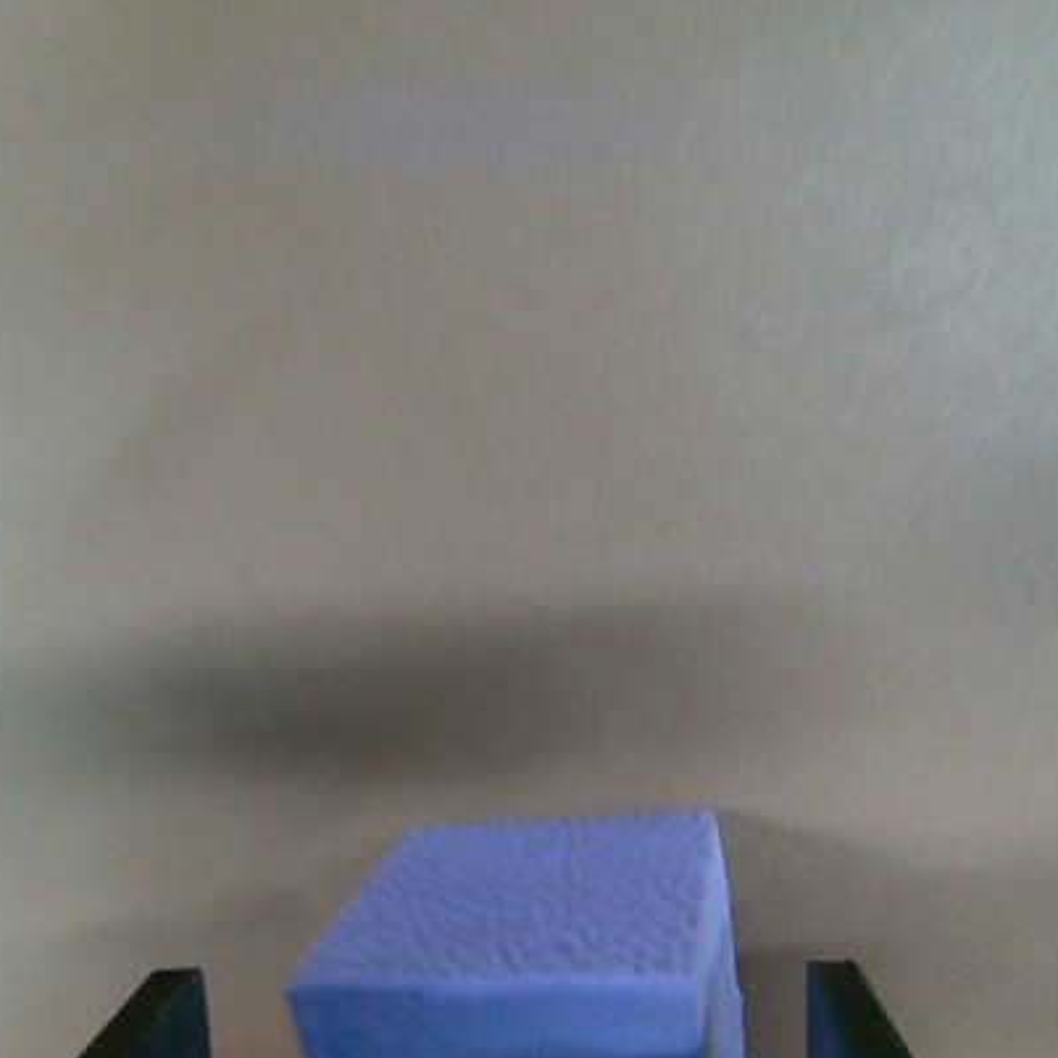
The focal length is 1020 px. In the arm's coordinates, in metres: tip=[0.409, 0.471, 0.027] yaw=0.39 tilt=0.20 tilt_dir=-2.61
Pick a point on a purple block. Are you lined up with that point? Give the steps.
Purple block: at (514, 1011)
Spot straight below the gripper: (510, 980)
Error right in the picture ≈ 0.010 m
Error up in the picture ≈ 0.013 m (as if seen from straight overhead; perspective puts the point's pixel below the landing spot)
Picture right, in the arm's axes = (cos(yaw), sin(yaw)) = (cos(0.39), sin(0.39)) = (0.925, 0.380)
Picture up, in the arm's axes = (-sin(yaw), cos(yaw)) = (-0.380, 0.925)
Move = error right * picture right + error up * picture up = 0.010 * (0.925, 0.380) + 0.013 * (-0.380, 0.925) = (0.004, 0.016) m
Target = tip + move = (0.409, 0.471) + (0.004, 0.016) = (0.413, 0.487) m
Distance to move = sqrt(0.004^2 + 0.016^2) = 0.016 m
Lined up (within 0.02 m)? 0.016 < 0.02, so yes
